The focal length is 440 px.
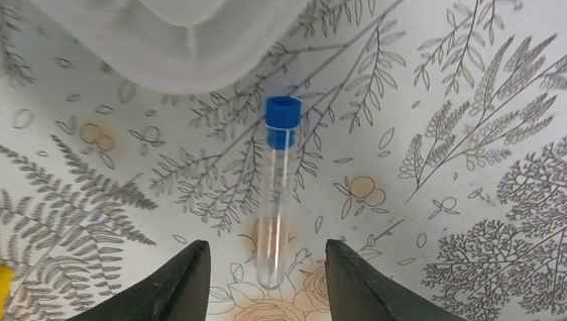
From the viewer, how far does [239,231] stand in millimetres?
186

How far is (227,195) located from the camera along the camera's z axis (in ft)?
0.588

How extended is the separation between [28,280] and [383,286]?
0.178 meters

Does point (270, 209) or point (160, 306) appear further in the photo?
point (270, 209)

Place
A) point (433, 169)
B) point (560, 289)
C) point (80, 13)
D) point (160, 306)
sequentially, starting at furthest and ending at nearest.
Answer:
point (560, 289), point (433, 169), point (80, 13), point (160, 306)

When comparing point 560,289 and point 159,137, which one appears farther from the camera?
point 560,289

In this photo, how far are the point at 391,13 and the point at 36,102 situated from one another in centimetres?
13.3

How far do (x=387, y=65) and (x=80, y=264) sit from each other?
0.158m

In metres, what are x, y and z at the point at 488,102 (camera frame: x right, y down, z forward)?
(0.074, -0.021, 0.162)

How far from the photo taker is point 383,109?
164mm

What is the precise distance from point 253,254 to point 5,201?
11.0cm

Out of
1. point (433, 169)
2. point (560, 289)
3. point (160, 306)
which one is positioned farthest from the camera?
point (560, 289)

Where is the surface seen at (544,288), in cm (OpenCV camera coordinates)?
(11.8, 5.8, 19.5)

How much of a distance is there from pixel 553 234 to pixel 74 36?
20.4 centimetres

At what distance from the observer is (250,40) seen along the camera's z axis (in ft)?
0.495

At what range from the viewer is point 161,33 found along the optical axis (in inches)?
5.79

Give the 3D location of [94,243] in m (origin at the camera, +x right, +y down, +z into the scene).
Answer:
(-0.085, 0.037, 0.190)

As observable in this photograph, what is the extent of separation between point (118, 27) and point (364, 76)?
0.087m

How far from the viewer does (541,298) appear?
0.647 ft

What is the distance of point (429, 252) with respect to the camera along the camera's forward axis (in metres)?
0.189

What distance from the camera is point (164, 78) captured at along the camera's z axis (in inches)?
6.30

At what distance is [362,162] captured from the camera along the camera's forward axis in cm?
17.2

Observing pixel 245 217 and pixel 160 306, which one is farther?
pixel 245 217
